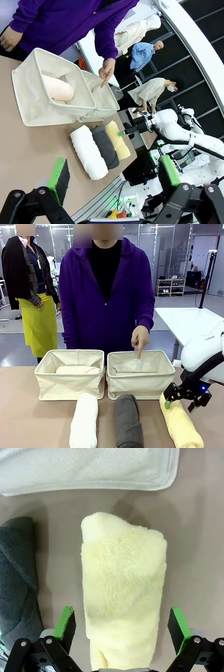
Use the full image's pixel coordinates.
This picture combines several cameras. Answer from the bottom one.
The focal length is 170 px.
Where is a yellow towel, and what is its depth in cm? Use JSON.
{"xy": [123, 582], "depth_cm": 12.8}
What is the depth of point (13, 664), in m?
0.06
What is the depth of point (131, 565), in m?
0.12
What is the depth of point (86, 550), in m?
0.13
